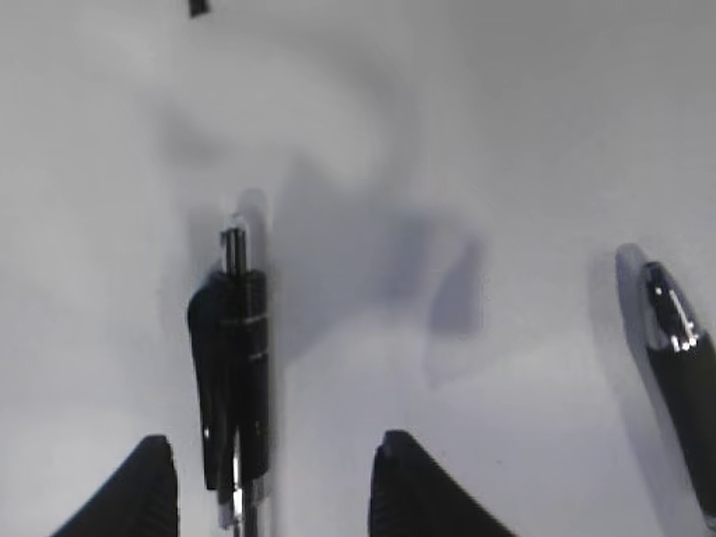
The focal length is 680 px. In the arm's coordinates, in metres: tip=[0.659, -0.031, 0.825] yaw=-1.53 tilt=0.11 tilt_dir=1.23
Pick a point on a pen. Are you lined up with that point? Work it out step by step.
Pen: pixel (241, 421)
Spot straight below the gripper: (277, 391)
Gap right in the image ≈ -0.007 m
Gap up in the image ≈ -0.005 m
Image right, in the arm's axes = (cos(yaw), sin(yaw)) = (cos(-1.53), sin(-1.53)) = (0.041, -0.999)
Image up, in the arm's axes = (-sin(yaw), cos(yaw)) = (0.999, 0.041)
Move = gap right × image right + gap up × image up = -0.007 × (0.041, -0.999) + (-0.005) × (0.999, 0.041) = (-0.005, 0.007) m
New position = tip + move = (0.659, -0.031) + (-0.005, 0.007) = (0.654, -0.024) m
Length of the move = √((-0.005)² + 0.007²) = 0.009 m
Lined up (within 0.02 m)? 0.009 < 0.02, so yes
